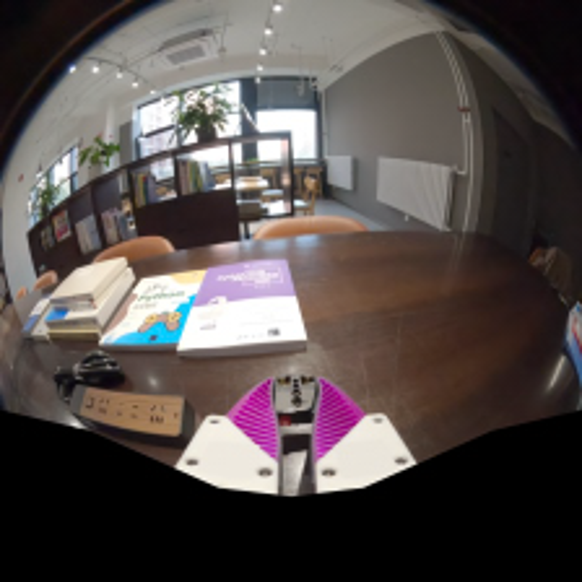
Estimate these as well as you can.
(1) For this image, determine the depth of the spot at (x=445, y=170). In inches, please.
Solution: About 64.3 inches.
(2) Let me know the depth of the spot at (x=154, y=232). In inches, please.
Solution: 54.1 inches, roughly.
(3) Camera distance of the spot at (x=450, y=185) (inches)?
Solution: 65.8 inches, roughly.
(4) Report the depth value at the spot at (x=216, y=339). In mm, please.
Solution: It's 318 millimeters away.
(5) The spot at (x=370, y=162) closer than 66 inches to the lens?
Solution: No
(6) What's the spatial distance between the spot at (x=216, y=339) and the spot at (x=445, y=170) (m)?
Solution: They're about 2.475 meters apart.
